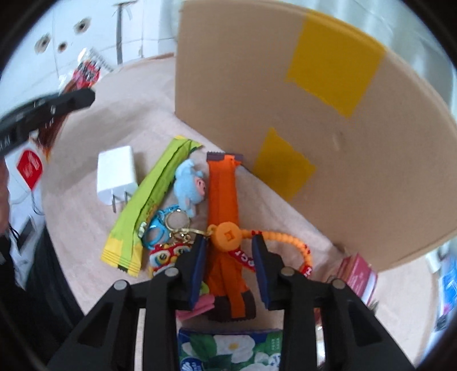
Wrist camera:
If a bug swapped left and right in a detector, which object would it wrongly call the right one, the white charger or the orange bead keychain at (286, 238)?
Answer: The white charger.
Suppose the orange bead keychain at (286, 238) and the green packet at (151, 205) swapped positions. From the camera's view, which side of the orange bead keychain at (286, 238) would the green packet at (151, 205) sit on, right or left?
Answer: Right.
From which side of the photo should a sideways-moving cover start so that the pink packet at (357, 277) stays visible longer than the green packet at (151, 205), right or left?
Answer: Left.
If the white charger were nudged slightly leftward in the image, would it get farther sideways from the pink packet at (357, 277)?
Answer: Yes.
